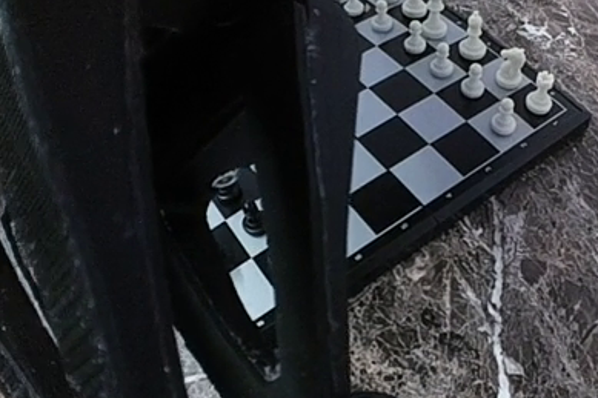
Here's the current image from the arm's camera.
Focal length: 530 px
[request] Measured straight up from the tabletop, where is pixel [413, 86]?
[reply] 1.7 centimetres.
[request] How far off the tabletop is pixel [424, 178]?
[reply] 1.6 centimetres.
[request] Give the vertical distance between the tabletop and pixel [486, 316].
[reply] 0.0 centimetres.
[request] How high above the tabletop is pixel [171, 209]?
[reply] 18.1 centimetres.
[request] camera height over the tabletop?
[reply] 26.9 centimetres.
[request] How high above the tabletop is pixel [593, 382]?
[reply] 0.0 centimetres.
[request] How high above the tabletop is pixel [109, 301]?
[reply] 22.6 centimetres.
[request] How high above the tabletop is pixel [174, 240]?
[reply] 18.2 centimetres.
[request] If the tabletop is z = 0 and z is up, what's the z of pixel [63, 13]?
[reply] 24.4 centimetres.
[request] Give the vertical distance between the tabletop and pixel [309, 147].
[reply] 20.5 centimetres.
